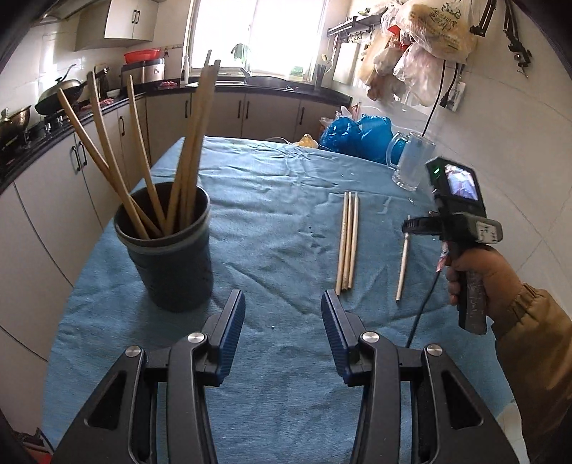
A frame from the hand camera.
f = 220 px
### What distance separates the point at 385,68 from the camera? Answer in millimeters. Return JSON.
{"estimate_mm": 694}

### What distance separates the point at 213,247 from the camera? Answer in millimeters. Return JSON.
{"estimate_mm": 264}

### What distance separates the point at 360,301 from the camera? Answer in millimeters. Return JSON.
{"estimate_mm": 245}

